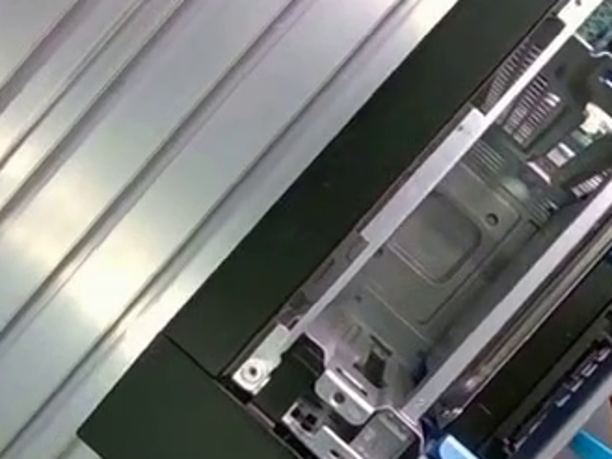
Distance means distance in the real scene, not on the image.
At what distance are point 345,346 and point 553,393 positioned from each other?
0.231 feet

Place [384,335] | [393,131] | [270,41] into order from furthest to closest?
[270,41]
[384,335]
[393,131]

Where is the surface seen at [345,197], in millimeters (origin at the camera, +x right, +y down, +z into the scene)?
(10, -8, 186)

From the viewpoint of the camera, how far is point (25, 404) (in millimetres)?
379

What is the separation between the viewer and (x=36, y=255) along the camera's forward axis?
1.252 feet

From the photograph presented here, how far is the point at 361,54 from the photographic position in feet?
1.20

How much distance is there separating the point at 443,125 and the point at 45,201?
0.841 ft

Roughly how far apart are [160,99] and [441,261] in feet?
0.52

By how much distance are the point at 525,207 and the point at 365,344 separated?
114 millimetres

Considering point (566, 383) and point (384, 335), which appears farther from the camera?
point (384, 335)

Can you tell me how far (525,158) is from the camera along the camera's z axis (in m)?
0.34

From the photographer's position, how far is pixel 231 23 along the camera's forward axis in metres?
0.38

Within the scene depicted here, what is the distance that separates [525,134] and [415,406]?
0.516 feet

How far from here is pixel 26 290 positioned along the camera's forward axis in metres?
0.38

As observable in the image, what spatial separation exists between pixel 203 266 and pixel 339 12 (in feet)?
0.47

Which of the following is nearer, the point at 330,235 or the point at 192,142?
the point at 330,235

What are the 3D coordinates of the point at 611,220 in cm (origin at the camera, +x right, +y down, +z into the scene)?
(8.6, -0.3, 20.1)

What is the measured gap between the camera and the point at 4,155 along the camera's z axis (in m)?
0.39

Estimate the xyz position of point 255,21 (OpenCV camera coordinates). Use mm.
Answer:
(-24, -102, 374)

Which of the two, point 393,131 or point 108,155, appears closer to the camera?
point 393,131

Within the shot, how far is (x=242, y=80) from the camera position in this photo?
374 millimetres

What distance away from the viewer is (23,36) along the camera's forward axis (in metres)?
0.39

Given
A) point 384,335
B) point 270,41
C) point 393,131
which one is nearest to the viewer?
point 393,131
